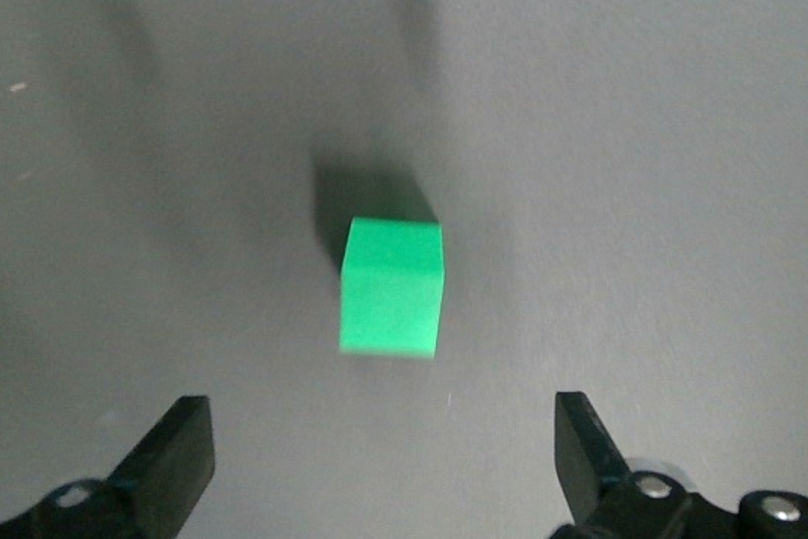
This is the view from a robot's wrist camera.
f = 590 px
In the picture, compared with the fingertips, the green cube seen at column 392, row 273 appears higher.
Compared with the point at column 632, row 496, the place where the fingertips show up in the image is higher.
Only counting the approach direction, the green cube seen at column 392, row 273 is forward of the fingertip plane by 3.6 cm.
